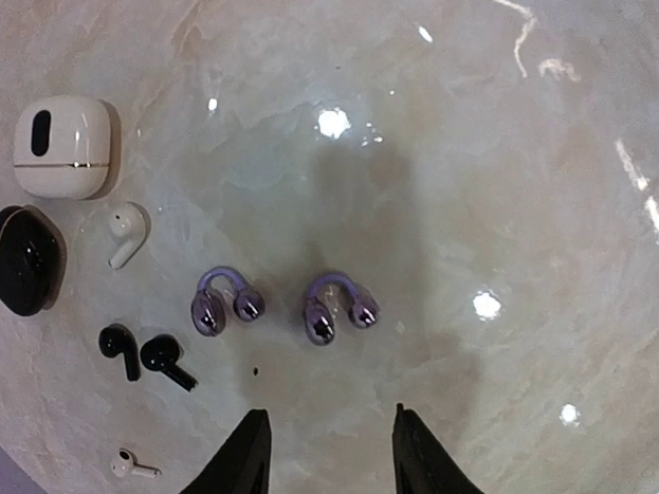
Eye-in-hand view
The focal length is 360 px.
What's the spatial distance between pixel 470,26 and pixel 324,172 in centimeters? Tell me briefly. roughly 8.2 centimeters
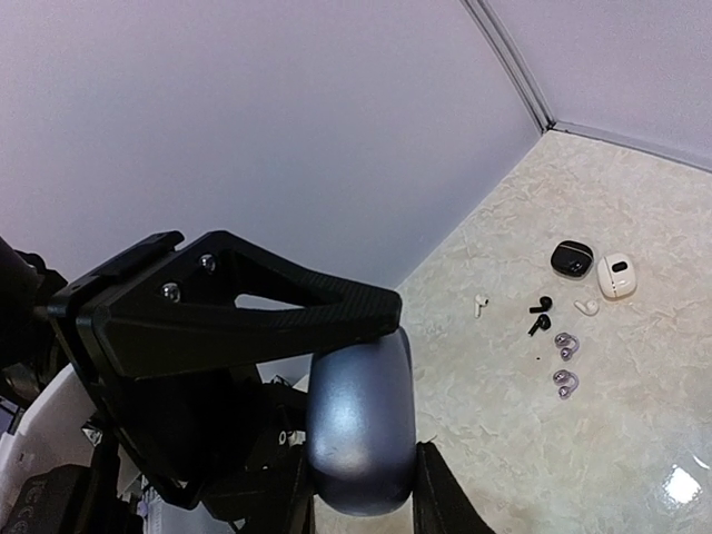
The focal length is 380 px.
What's the spatial distance between pixel 275,221 and pixel 591,18 in centimeters? Tell me briefly. roughly 55.7 centimeters
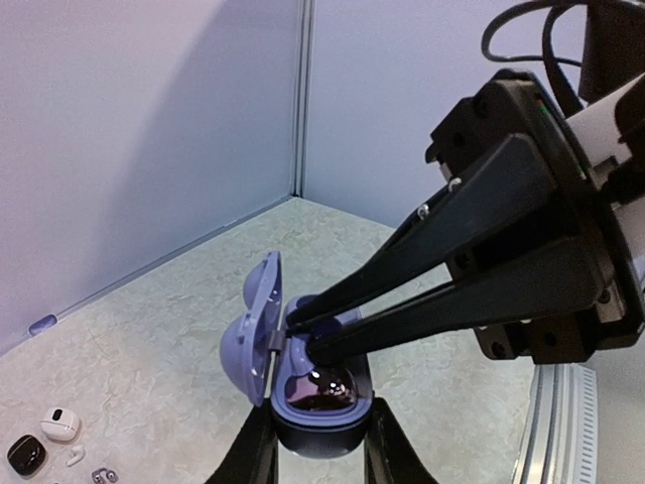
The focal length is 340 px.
What's the spatial distance between pixel 517,340 and pixel 345,373 in centimeters? Tell me briefly. roughly 7.2 centimeters
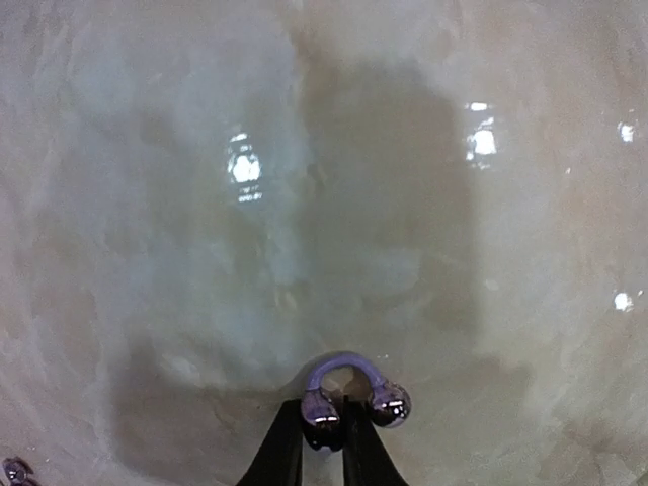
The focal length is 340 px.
What's the spatial distance between pixel 255,236 and pixel 605,127 in centimeters? Tell me briefly. roughly 11.1 centimeters
